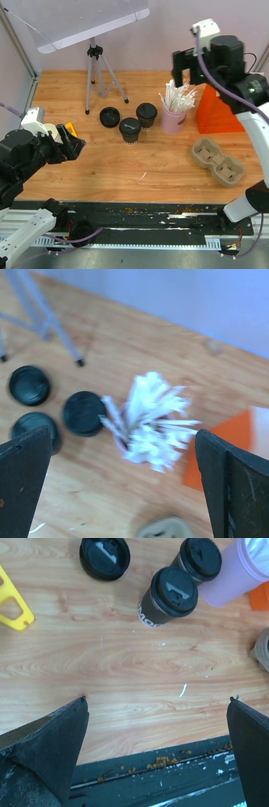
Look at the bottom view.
The forward offset of the loose black lid near (104,557) from the gripper's fingertips along the tool axis is 0.375 m.
With the gripper as reference, the loose black lid near (104,557) sits to the left.
